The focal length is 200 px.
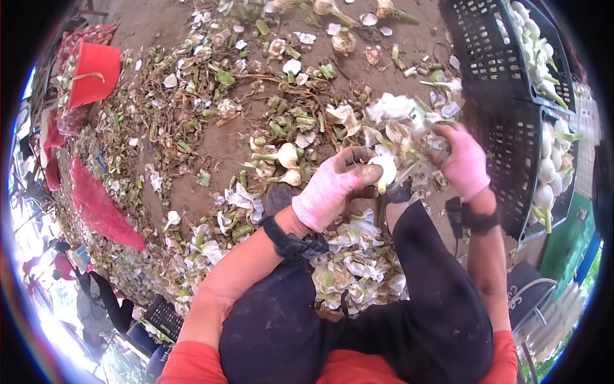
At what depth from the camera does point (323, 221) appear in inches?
10.05

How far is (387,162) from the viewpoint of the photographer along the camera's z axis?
235mm

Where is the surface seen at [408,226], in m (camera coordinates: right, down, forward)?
(0.177, 0.066, 0.313)

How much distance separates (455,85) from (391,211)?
0.344 m

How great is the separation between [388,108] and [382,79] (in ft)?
0.525

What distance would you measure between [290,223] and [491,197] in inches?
12.06

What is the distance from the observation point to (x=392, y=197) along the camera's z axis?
0.387 metres

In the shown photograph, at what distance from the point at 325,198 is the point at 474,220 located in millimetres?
236

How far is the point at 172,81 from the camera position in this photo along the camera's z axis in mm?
363

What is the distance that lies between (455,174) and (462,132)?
0.068m

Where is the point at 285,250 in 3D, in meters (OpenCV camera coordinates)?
(-0.031, 0.082, 0.255)

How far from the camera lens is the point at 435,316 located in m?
0.164

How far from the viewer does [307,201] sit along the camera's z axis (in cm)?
24.2

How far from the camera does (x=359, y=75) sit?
0.364m

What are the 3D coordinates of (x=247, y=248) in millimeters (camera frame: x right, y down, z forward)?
(-82, 79, 248)

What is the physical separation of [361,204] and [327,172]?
0.259 m

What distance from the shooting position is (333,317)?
0.382 metres

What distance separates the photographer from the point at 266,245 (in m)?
0.248
